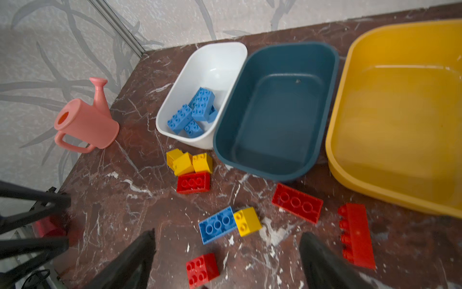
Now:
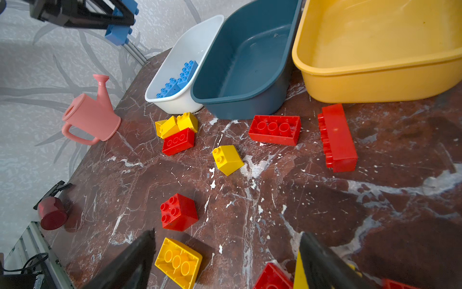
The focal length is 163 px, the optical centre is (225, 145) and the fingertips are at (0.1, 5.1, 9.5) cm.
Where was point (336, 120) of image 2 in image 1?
[358, 222]
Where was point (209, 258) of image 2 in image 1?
out of view
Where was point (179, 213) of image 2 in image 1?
[206, 278]
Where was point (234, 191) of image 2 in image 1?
[253, 254]
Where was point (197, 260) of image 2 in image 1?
out of view
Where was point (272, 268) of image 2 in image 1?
out of view
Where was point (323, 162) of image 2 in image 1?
[339, 248]
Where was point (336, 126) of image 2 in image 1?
[358, 230]
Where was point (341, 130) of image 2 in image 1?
[363, 235]
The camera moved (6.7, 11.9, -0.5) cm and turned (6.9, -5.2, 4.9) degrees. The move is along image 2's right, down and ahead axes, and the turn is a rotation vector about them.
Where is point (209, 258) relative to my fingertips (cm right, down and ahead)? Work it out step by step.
In image 1: out of view, so can't triangulate
Depth by eye: about 20.5 cm
Right of the camera: about -1.9 cm
Down from the camera: about 13.3 cm
Offset = (right, down, depth) - fingertips = (-1.9, 13.3, 20.5) - (0.1, 5.1, 9.5) = (-2.0, 8.2, 11.0) cm
Would the fingertips close on that exact spot? no
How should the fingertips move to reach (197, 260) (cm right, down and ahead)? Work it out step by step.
In image 1: out of view, so can't triangulate
Depth by eye: about 19.1 cm
Right of the camera: about -3.3 cm
Down from the camera: about 12.6 cm
Offset = (right, down, depth) - fingertips = (-3.3, 12.6, 19.1) - (0.1, 5.1, 9.5) = (-3.4, 7.5, 9.6) cm
Would the fingertips close on that exact spot? no
